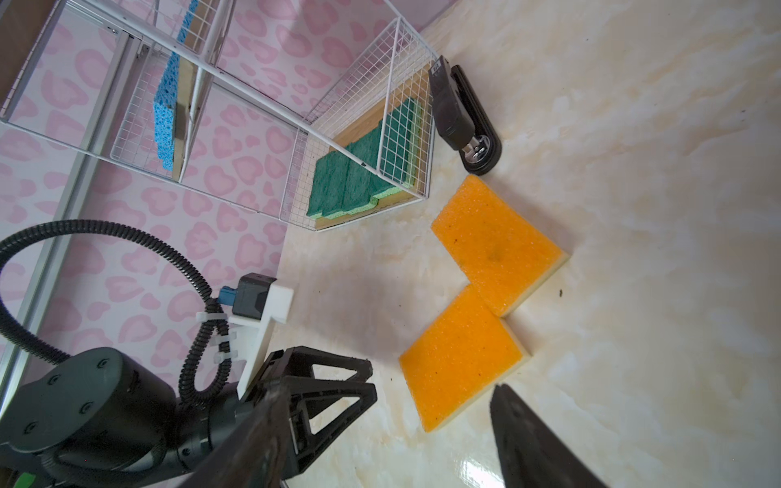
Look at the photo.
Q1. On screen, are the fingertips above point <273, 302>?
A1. no

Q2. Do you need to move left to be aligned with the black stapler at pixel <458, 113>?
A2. no

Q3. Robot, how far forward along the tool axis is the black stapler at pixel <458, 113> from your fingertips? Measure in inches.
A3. 8.2 inches

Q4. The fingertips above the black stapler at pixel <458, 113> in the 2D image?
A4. no

